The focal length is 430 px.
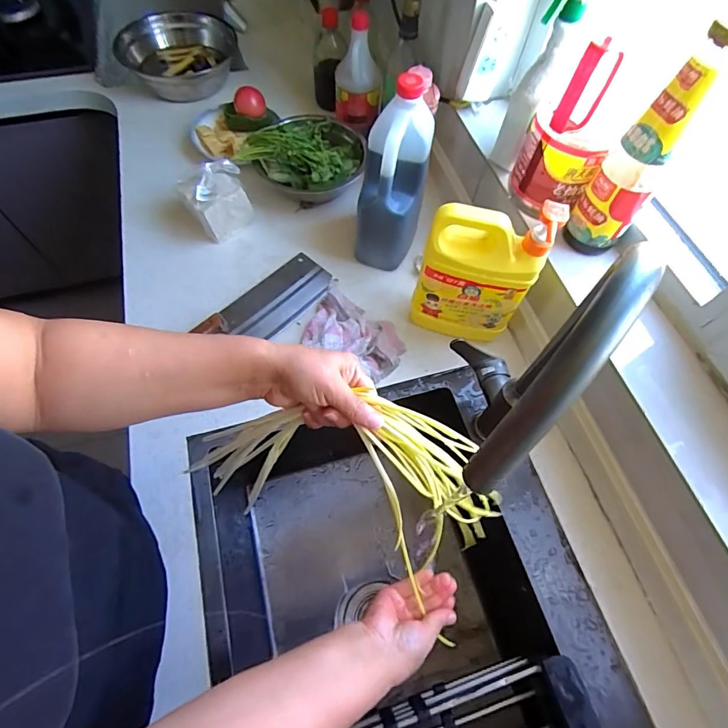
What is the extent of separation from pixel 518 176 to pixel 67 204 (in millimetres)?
1327

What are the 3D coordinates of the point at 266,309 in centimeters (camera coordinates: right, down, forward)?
(-15.5, -8.8, 67.9)

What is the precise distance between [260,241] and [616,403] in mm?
609

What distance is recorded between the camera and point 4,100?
1.05 meters

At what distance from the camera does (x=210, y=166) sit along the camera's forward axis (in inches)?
26.84

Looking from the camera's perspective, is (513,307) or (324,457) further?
(324,457)

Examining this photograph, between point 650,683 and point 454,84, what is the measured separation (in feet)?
2.89

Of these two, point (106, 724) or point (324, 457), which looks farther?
point (324, 457)

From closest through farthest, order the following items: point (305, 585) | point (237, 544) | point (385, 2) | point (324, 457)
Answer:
point (237, 544), point (305, 585), point (324, 457), point (385, 2)

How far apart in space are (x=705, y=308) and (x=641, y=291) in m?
0.38

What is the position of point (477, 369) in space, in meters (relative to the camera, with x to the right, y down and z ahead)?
(0.150, 0.005, 0.576)

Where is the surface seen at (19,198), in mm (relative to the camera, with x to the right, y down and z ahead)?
(-1006, -486, 1229)

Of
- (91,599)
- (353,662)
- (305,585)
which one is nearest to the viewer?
(91,599)

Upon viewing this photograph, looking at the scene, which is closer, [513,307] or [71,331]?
[71,331]

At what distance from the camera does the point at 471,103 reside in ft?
2.35

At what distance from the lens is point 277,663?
377 millimetres

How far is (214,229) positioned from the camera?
72.0 cm

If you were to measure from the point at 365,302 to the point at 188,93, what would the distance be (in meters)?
0.70

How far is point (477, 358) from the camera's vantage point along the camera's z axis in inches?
22.37

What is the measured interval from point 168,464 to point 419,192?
529mm

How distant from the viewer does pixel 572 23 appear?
0.51 meters

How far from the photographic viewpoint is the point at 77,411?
14.10 inches

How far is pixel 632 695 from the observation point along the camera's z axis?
0.50 metres
